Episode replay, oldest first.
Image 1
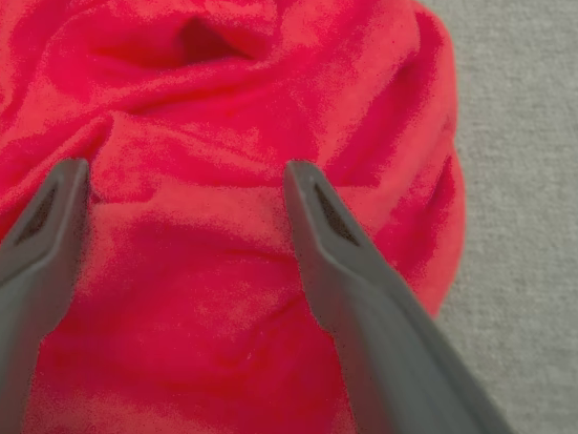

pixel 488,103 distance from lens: 159 mm
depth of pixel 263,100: 126 mm
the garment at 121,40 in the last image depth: 112 mm
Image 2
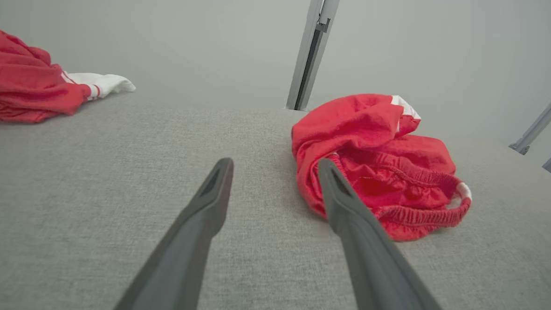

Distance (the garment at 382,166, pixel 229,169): 164 mm
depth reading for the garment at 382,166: 212 mm
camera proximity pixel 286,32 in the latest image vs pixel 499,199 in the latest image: Pixel 499,199 in the latest image
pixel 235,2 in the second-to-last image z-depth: 113 mm
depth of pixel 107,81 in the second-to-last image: 115 mm
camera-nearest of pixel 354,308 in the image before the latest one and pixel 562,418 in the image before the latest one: Pixel 354,308 in the image before the latest one
